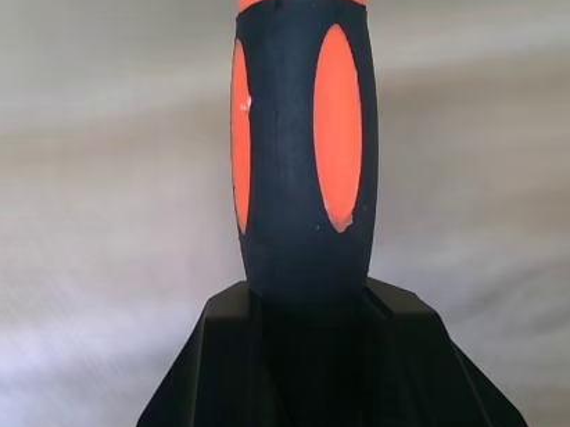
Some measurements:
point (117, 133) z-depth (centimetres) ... 17.0
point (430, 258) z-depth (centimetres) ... 15.3
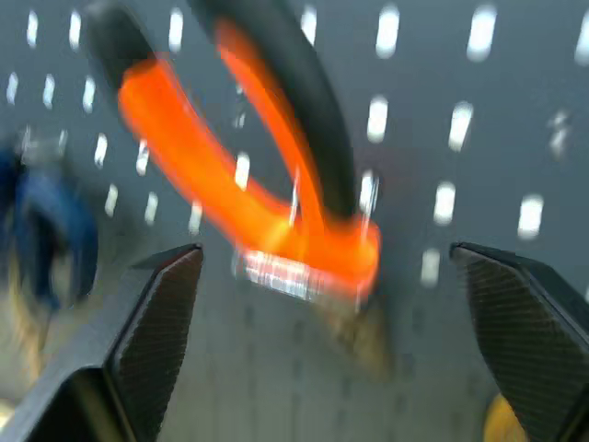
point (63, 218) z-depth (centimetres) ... 12.1
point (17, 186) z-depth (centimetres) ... 13.9
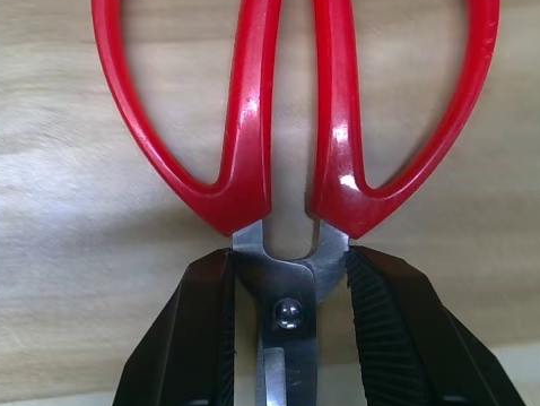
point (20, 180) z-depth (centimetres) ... 10.1
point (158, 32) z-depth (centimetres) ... 10.1
